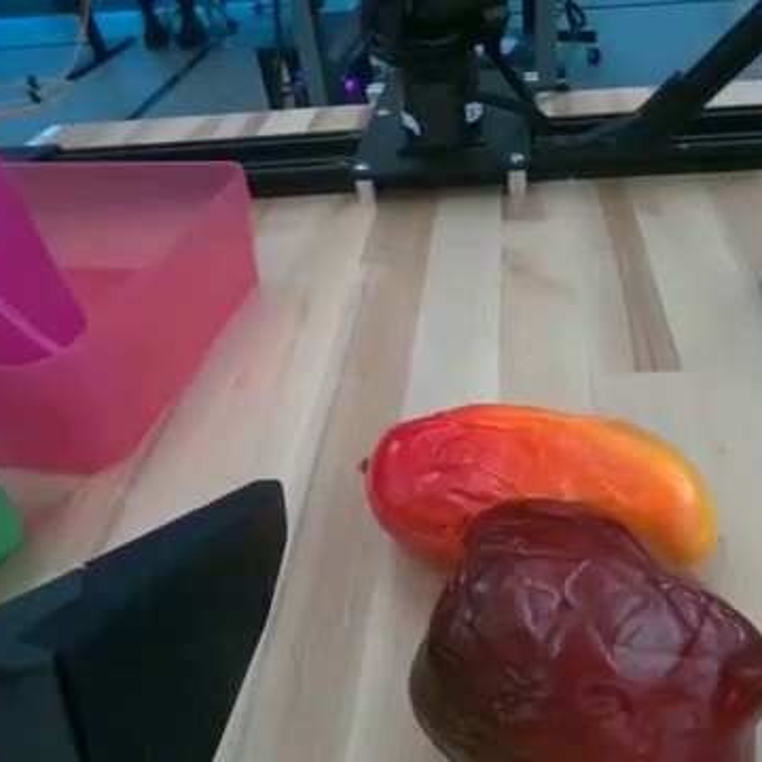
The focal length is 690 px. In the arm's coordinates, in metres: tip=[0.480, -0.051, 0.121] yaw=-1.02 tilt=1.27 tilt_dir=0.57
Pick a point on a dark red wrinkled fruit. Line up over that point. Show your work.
Dark red wrinkled fruit: pixel (591, 663)
Going straight down, the gripper lands at: (556, 717)
Offset right in the image ≈ 0.009 m
Offset up in the image ≈ 0.009 m
Image right, in the arm's axes = (cos(yaw), sin(yaw)) = (cos(-1.02), sin(-1.02)) = (0.523, -0.852)
Image up, in the arm's axes = (-sin(yaw), cos(yaw)) = (0.852, 0.523)
Move = offset right × image right + offset up × image up = 0.009 × (0.523, -0.852) + 0.009 × (0.852, 0.523) = (0.012, -0.003) m
New position = tip + move = (0.480, -0.051) + (0.012, -0.003) = (0.492, -0.054) m
Length of the move = √(0.012² + (-0.003)²) = 0.012 m
Lined up to begin with (within 0.02 m)? 0.012 < 0.02, so yes
